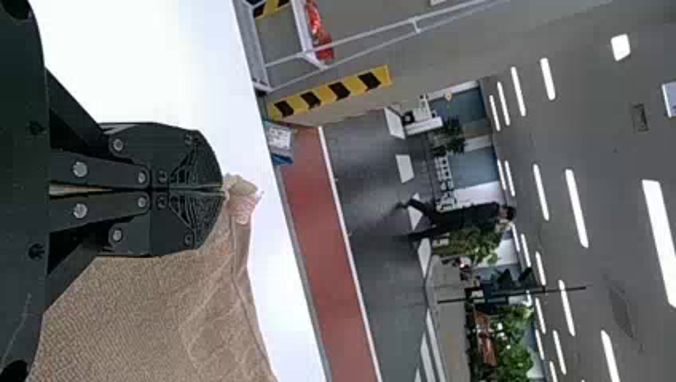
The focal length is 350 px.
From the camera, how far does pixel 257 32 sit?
2.152 metres

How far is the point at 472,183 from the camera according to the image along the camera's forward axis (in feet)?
32.637

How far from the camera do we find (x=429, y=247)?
8096 millimetres

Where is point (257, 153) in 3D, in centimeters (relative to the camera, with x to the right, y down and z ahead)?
(-11.0, -4.9, 47.3)

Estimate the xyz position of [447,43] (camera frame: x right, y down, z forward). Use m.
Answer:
(0.573, -0.768, 1.807)

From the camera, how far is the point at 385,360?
3403 millimetres

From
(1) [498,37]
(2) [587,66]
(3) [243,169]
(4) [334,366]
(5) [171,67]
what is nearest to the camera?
(5) [171,67]

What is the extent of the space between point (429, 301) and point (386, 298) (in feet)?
8.929

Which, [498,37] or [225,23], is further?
[498,37]

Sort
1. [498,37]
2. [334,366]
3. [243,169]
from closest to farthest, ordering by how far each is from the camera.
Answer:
[243,169] → [498,37] → [334,366]

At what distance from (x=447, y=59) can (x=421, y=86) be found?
1.521 ft

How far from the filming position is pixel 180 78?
37.1cm

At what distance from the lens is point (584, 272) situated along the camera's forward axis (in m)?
5.796

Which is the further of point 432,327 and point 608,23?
point 432,327

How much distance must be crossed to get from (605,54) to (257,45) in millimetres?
3621

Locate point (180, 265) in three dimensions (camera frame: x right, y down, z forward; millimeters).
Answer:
(-138, 66, 302)

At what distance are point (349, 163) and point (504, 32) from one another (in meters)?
2.219

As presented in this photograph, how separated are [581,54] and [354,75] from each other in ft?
11.988

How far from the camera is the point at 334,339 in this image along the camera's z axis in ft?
8.086

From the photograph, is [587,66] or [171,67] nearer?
[171,67]

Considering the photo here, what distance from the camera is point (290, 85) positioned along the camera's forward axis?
2.096 m

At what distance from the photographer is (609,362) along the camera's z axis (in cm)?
538.3

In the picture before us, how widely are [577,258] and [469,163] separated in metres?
4.421
